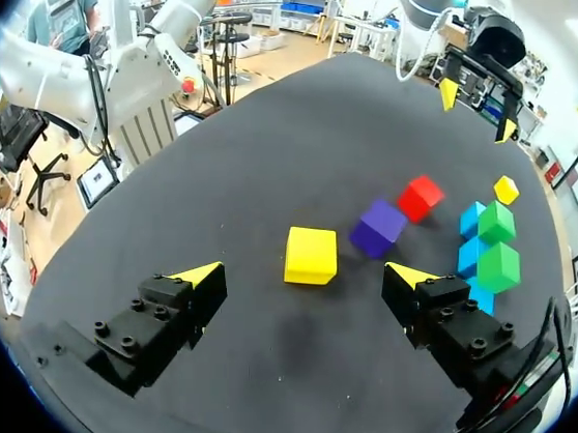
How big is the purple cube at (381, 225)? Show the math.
Real span: about 4.0 cm
Edges: (363, 249), (394, 208)
Span in pixels = sqrt((394 - 363)^2 + (249 - 208)^2) = 51 px
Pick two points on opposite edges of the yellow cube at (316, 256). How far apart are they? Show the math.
Real span: about 3.0 cm
Edges: (286, 254), (336, 258)
Span in pixels = sqrt((336 - 286)^2 + (258 - 254)^2) = 50 px
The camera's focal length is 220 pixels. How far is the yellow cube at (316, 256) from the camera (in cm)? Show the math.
Depth = focal length * real span / span in pixels = 220 * 3.0 / 50 = 13.2 cm
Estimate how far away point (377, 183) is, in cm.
22.2
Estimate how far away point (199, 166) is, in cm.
19.7
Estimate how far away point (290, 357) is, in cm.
11.1
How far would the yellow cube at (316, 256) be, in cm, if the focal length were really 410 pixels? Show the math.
Depth = focal length * real span / span in pixels = 410 * 3.0 / 50 = 24.6 cm
